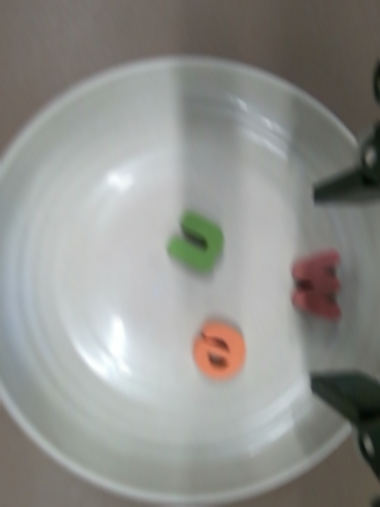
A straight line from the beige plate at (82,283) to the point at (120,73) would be 98 mm long.
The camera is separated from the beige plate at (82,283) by 181 mm.
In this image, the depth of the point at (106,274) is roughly 183 mm.
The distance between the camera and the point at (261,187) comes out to 198 mm.
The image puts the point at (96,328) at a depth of 180 mm.
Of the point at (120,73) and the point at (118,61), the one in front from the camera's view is the point at (120,73).
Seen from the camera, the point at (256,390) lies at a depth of 189 mm.
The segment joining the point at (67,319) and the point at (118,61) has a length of 134 mm.
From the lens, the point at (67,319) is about 178 mm away.
